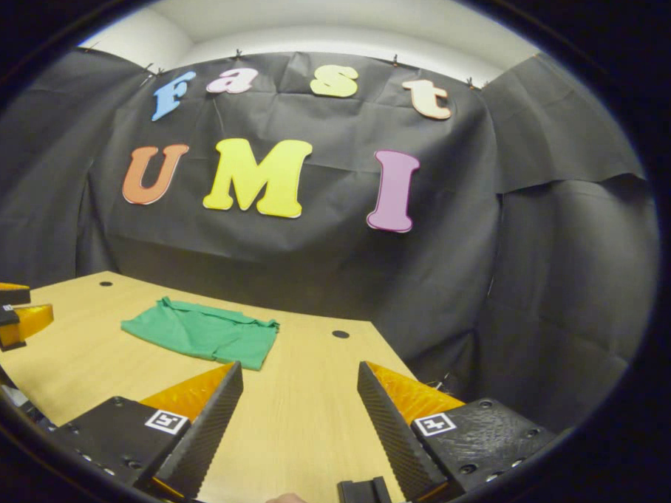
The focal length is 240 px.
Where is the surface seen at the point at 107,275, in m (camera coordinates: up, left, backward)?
(-0.097, 0.943, -0.637)

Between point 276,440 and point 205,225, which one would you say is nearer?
point 276,440

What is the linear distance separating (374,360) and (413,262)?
0.398 meters

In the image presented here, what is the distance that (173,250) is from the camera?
2.295 feet

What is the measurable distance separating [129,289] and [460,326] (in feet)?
3.942

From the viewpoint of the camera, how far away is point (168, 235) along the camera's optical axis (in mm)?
696

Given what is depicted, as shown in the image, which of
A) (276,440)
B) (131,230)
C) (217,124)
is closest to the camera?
(276,440)

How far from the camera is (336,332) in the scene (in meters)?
0.654

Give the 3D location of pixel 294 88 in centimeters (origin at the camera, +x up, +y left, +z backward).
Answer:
(81.5, 14.3, -78.7)

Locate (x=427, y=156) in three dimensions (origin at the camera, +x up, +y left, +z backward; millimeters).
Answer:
(397, -348, -762)

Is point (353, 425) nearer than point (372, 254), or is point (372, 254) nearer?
point (353, 425)

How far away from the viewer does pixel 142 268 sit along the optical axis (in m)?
0.696

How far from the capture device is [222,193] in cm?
73.7

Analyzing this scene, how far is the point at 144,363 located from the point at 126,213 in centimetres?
75.0

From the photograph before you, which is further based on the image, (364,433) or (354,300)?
(354,300)

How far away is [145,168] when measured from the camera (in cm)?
69.8

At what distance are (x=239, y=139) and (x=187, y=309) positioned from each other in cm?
71.0

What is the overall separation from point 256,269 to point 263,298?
0.116m

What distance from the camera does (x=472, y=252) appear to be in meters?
0.744

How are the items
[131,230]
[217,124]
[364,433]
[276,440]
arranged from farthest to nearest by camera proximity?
[217,124] > [131,230] > [364,433] > [276,440]

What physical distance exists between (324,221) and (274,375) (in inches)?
20.70

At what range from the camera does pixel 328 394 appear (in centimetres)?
36.7

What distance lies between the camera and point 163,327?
43.3 centimetres
